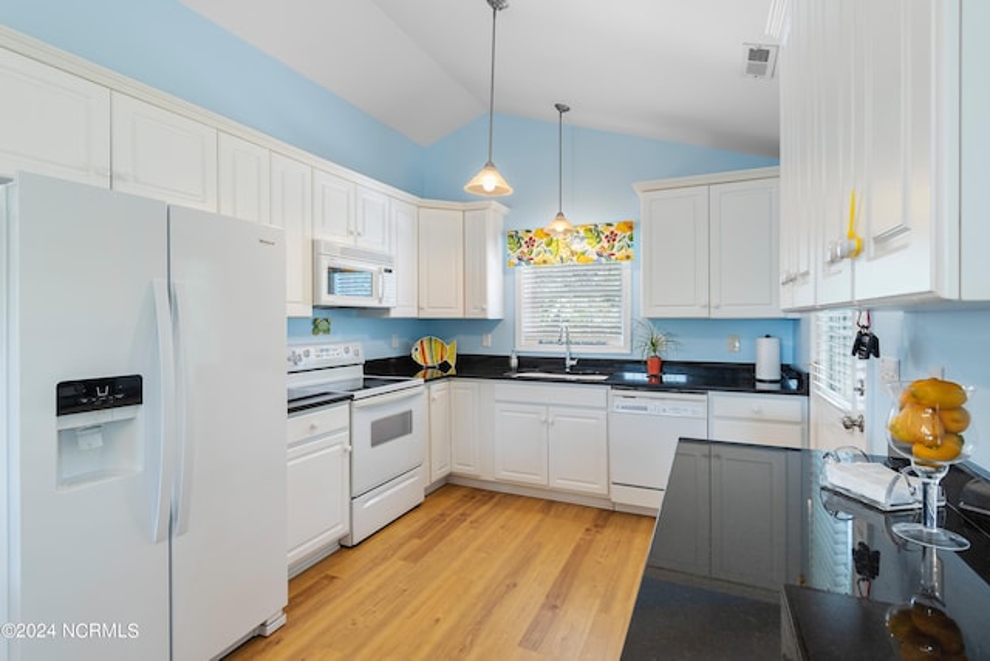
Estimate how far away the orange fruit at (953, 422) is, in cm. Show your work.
Endpoints: (940, 419), (970, 419)
Real size ≈ 5.7 cm
Apparent size = 970 - 940 = 30 px
Focal length ≈ 480 px
Distance from the camera = focal length * real size / apparent size = 480 * 5.7 / 30 = 91.2 cm
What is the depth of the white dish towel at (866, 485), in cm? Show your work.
Endpoints: (824, 464), (918, 503)
Real size ≈ 24.2 cm
Apparent size = sqrt((918 - 824)^2 + (503 - 464)^2) = 102 px
Distance from the camera = focal length * real size / apparent size = 480 * 24.2 / 102 = 113.9 cm
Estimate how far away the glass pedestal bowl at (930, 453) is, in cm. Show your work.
Endpoints: (929, 378), (928, 548)
Real size ≈ 32.6 cm
Apparent size = sqrt((929 - 928)^2 + (548 - 378)^2) = 170 px
Distance from the camera = focal length * real size / apparent size = 480 * 32.6 / 170 = 92.0 cm
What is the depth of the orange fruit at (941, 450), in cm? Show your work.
Endpoints: (911, 447), (963, 447)
Real size ≈ 9.7 cm
Apparent size = 963 - 911 = 52 px
Distance from the camera = focal length * real size / apparent size = 480 * 9.7 / 52 = 89.5 cm
